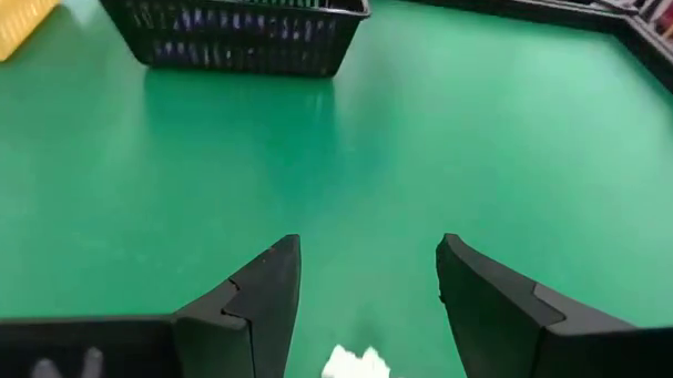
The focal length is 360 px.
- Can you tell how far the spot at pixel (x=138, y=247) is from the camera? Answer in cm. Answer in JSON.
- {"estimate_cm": 17.2}
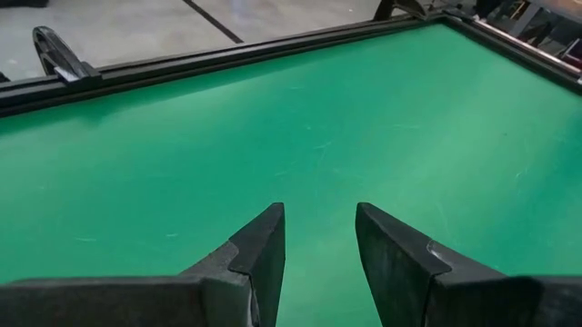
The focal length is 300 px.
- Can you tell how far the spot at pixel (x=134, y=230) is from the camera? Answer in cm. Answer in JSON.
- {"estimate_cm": 19.3}
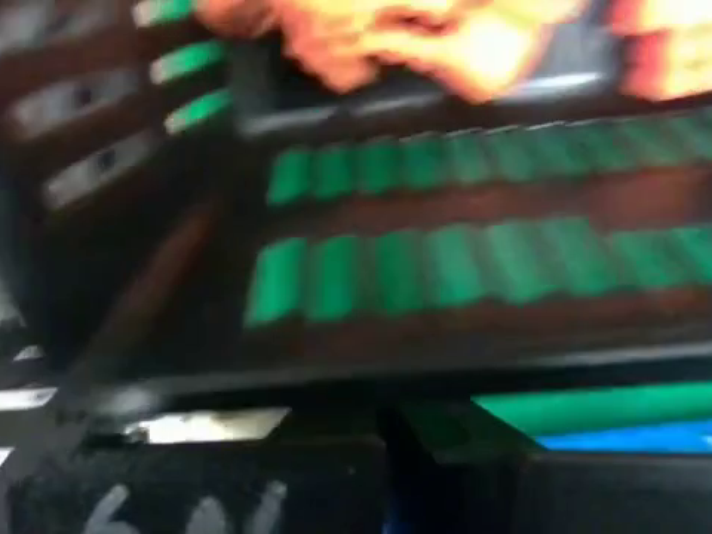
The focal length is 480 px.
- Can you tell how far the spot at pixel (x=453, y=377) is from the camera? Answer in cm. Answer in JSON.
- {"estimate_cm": 7.6}
